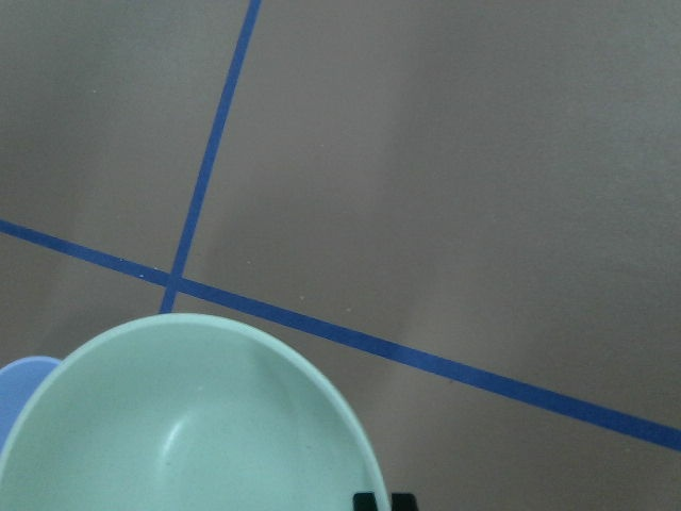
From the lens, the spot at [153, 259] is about 35.9 cm away.
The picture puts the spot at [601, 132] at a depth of 27.2 cm.
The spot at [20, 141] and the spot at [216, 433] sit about 36.7 cm from each other.
